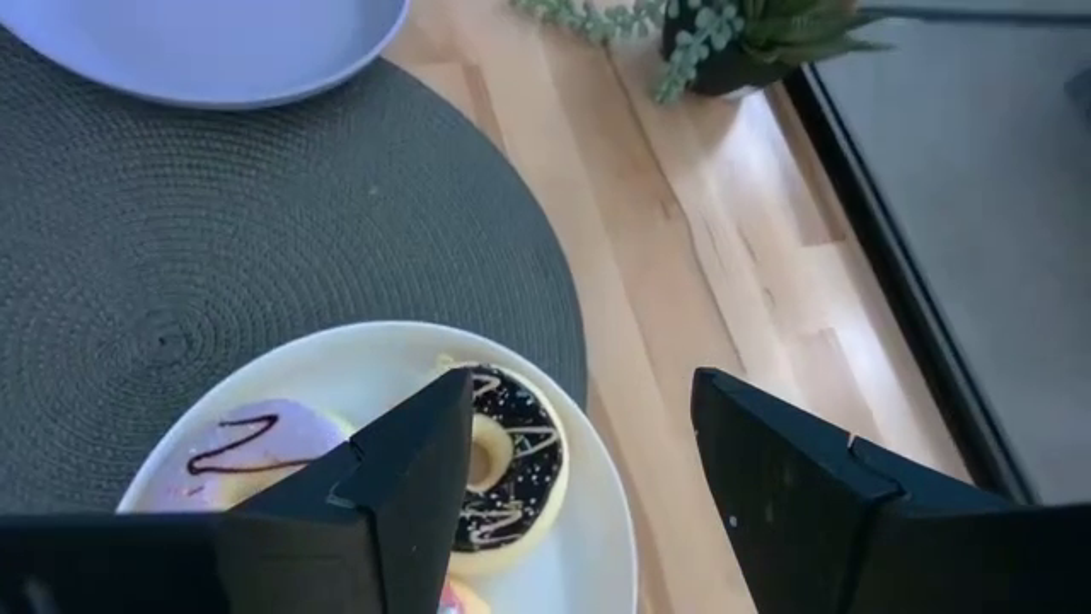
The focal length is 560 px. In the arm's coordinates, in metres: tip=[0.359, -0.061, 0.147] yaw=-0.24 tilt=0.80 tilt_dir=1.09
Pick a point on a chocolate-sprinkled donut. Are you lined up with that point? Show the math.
Chocolate-sprinkled donut: at (502, 459)
Going straight down, the gripper lands at: (498, 472)
Offset right in the image ~ 0.001 m
Offset up in the image ~ 0.005 m
Image right, in the arm's axes = (cos(yaw), sin(yaw)) = (cos(-0.24), sin(-0.24)) = (0.971, -0.238)
Image up, in the arm's axes = (-sin(yaw), cos(yaw)) = (0.238, 0.971)
Move = offset right * image right + offset up * image up = 0.001 * (0.971, -0.238) + 0.005 * (0.238, 0.971) = (0.002, 0.005) m
Goal = tip + move = (0.359, -0.061) + (0.002, 0.005) = (0.361, -0.056) m
Distance to move = sqrt(0.002**2 + 0.005**2) = 0.005 m
Lined up (within 0.02 m)? 0.005 < 0.02, so yes
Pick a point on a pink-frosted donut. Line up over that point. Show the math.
Pink-frosted donut: at (256, 447)
Going straight down, the gripper lands at: (498, 472)
Offset right in the image ~ -0.088 m
Offset up in the image ~ 0.005 m
Image right, in the arm's axes = (cos(yaw), sin(yaw)) = (cos(-0.24), sin(-0.24)) = (0.971, -0.238)
Image up, in the arm's axes = (-sin(yaw), cos(yaw)) = (0.238, 0.971)
Move = offset right * image right + offset up * image up = -0.088 * (0.971, -0.238) + 0.005 * (0.238, 0.971) = (-0.084, 0.026) m
Goal = tip + move = (0.359, -0.061) + (-0.084, 0.026) = (0.275, -0.035) m
Distance to move = sqrt((-0.084)**2 + 0.026**2) = 0.088 m
Lined up before moving (within 0.02 m)? 0.088 >= 0.02, so no
